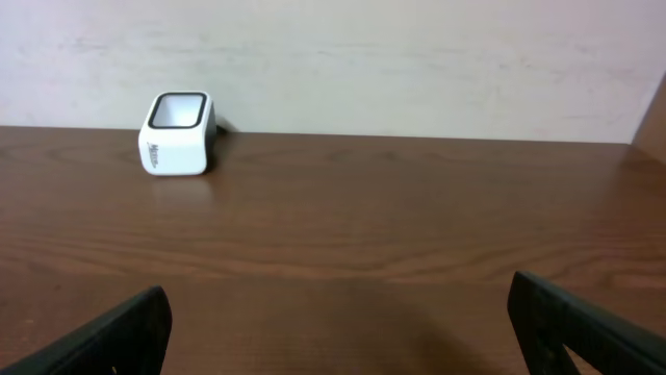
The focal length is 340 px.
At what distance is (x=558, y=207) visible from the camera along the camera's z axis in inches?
17.02

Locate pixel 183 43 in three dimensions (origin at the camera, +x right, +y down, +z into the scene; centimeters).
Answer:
(-23.6, -23.0, 54.1)

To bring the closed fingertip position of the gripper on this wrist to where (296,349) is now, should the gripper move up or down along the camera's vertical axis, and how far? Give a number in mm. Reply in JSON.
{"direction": "down", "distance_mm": 90}

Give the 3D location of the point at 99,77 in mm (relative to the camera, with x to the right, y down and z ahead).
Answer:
(-393, -185, 570)

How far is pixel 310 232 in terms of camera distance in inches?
14.87

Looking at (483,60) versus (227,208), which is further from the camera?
(483,60)

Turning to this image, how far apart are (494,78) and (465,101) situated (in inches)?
2.24

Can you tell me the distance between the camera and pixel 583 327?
0.068 metres

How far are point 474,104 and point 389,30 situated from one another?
0.640 feet

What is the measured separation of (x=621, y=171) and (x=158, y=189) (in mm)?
693

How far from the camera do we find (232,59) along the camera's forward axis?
553 mm

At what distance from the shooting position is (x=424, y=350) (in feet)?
0.852

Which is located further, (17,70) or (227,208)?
(17,70)

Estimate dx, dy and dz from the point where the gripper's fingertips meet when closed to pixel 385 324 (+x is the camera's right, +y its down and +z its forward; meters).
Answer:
(0.046, 0.080, 0.184)

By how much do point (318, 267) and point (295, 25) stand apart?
38.5cm

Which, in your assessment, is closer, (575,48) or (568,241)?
(568,241)

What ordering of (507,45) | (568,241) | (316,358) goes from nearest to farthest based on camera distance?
1. (316,358)
2. (568,241)
3. (507,45)

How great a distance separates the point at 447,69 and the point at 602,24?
23.6 cm

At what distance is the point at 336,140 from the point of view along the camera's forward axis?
59.3 cm

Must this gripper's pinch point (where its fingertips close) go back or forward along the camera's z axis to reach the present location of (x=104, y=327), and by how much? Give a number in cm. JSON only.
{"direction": "back", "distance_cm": 2.3}

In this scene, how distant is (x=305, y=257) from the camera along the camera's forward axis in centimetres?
34.3

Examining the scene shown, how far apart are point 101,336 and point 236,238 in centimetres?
30.4

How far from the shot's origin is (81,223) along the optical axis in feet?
1.244

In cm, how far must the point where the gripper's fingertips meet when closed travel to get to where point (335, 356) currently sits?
18.5

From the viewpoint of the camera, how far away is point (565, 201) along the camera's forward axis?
448mm

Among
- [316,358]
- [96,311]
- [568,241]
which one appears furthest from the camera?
[568,241]

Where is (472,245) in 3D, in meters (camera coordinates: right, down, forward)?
(0.155, 0.064, 0.365)
